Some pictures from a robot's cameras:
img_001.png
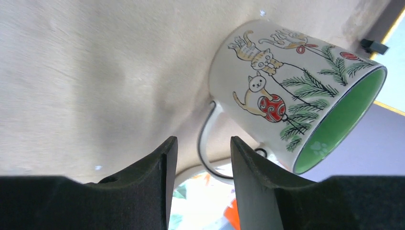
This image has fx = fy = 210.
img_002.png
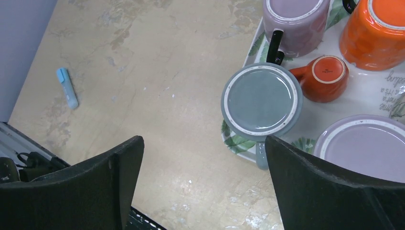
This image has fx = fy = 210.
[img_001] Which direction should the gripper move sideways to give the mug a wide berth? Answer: left
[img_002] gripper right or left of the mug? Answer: left
